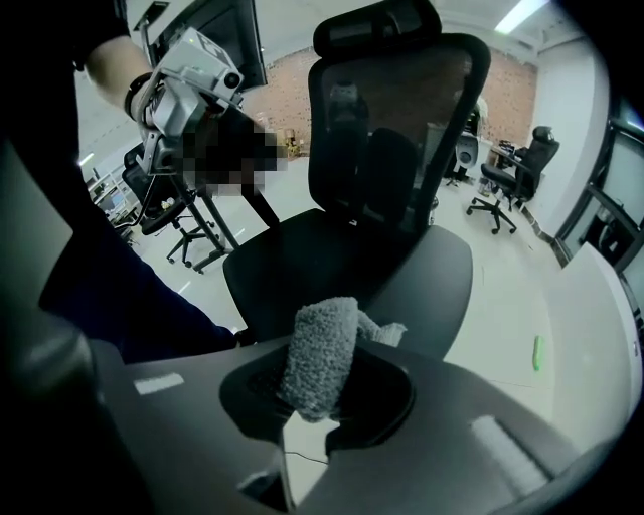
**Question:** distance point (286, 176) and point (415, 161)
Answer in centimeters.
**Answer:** Estimated: 268.0cm.

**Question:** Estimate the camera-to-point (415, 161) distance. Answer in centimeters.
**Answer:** 27.1cm, roughly.

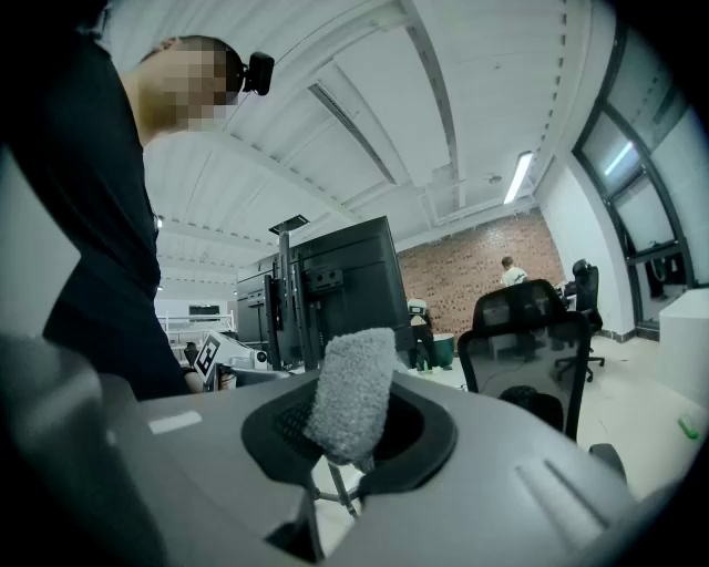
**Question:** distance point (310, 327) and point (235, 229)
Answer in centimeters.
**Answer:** Estimated: 268.5cm.

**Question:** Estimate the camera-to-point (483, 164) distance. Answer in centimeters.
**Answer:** 177.2cm, roughly.

